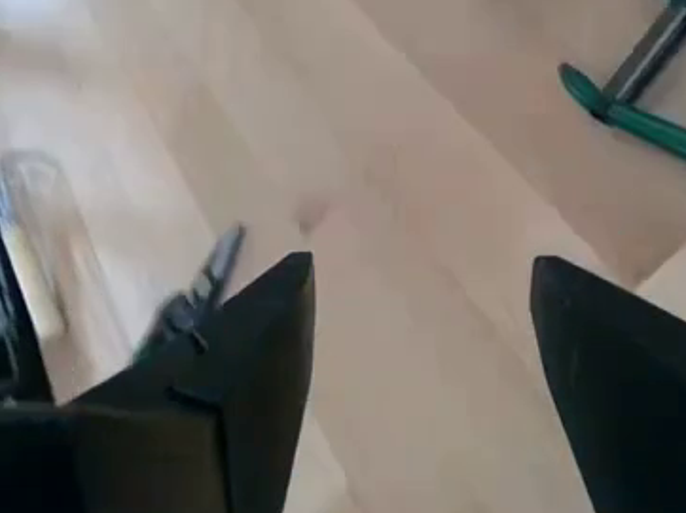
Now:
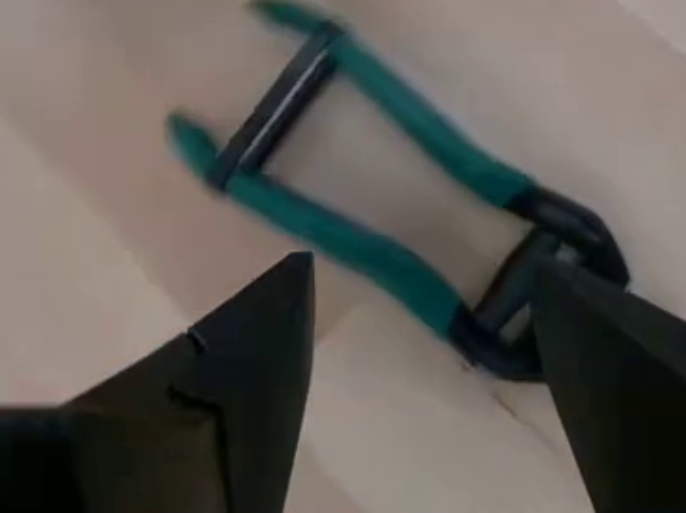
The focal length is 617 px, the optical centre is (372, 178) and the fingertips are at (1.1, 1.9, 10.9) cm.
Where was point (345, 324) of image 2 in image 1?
out of view
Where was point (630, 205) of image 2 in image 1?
out of view
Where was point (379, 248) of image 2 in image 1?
out of view
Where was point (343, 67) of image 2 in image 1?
out of view
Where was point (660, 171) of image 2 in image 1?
out of view
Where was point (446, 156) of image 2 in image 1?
out of view
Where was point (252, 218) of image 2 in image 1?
[631, 142]
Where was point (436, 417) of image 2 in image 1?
out of view
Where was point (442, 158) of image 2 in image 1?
out of view
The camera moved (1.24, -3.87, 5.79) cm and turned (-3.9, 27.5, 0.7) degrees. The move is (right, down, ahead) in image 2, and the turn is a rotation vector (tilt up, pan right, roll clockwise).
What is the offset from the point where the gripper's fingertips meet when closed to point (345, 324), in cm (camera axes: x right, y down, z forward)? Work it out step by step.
In image 1: out of view, so can't triangulate
Depth by eye ≈ 16.2 cm
Right of the camera = (x − centre x) × depth ÷ focal length = (345 − 372) × 16.2 ÷ 617 = -0.7 cm
Down from the camera = (y − centre y) × depth ÷ focal length = (324 − 178) × 16.2 ÷ 617 = 3.8 cm
Offset = (right, down, depth) − fingertips = (-0.7, 3.8, 16.2) − (1.1, 1.9, 10.9) = (-1.8, 1.9, 5.3) cm
Is that point where the fingertips would close? no
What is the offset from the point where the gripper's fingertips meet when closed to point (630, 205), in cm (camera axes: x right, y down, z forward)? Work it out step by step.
In image 1: out of view, so can't triangulate
Depth by eye ≈ 15.4 cm
Right of the camera = (x − centre x) × depth ÷ focal length = (630 − 372) × 15.4 ÷ 617 = 6.4 cm
Down from the camera = (y − centre y) × depth ÷ focal length = (205 − 178) × 15.4 ÷ 617 = 0.7 cm
Offset = (right, down, depth) − fingertips = (6.4, 0.7, 15.4) − (1.1, 1.9, 10.9) = (5.3, -1.2, 4.5) cm
Is that point where the fingertips would close? no
